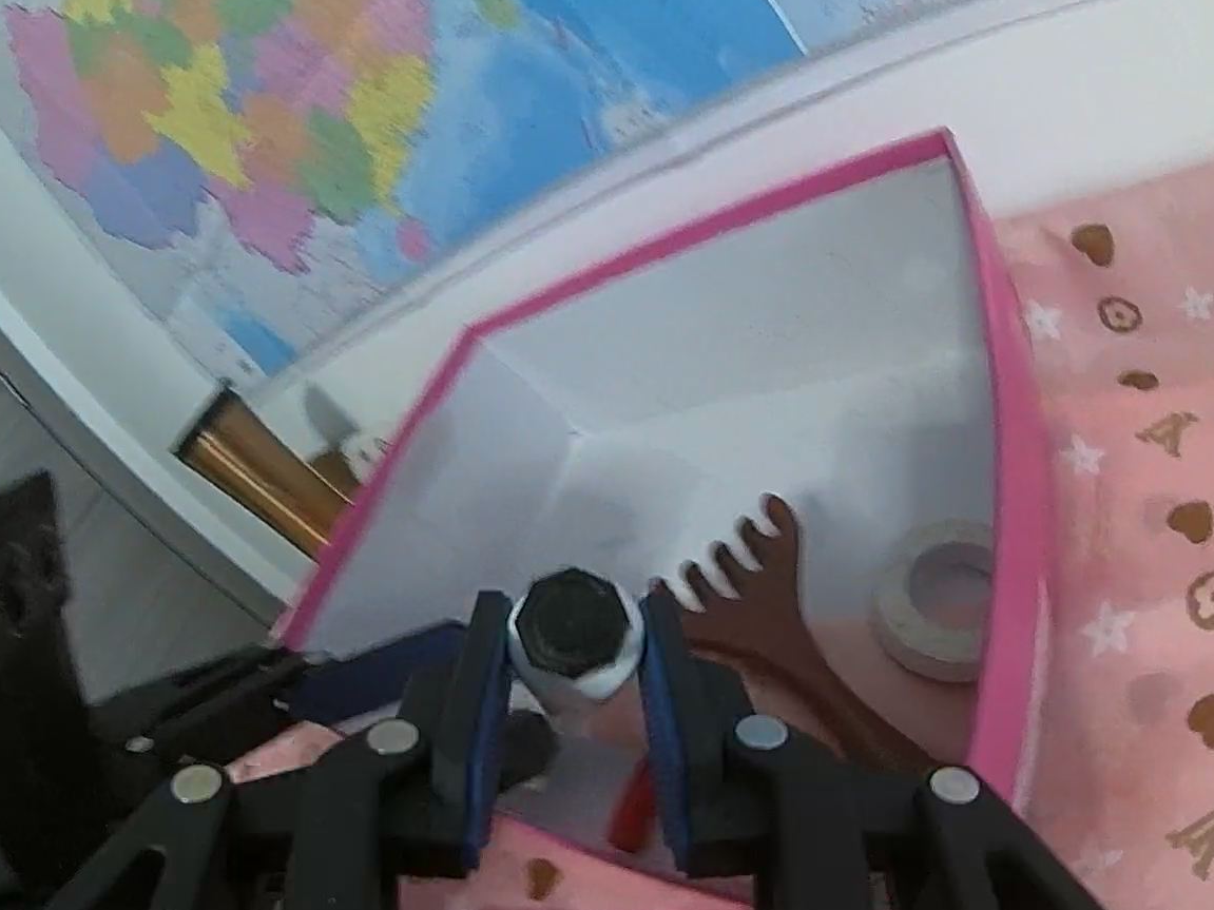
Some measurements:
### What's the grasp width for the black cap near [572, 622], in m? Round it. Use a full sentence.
The black cap near [572, 622] has a width of 0.02 m.

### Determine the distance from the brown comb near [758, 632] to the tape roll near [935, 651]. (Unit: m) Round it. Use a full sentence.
From the brown comb near [758, 632] to the tape roll near [935, 651] it is 0.05 m.

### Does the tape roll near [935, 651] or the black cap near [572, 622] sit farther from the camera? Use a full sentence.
Between the tape roll near [935, 651] and the black cap near [572, 622], the more distant from the lens is the tape roll.

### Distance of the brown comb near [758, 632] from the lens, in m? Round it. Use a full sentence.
From the viewpoint of this photo, the brown comb near [758, 632] is 0.19 m away.

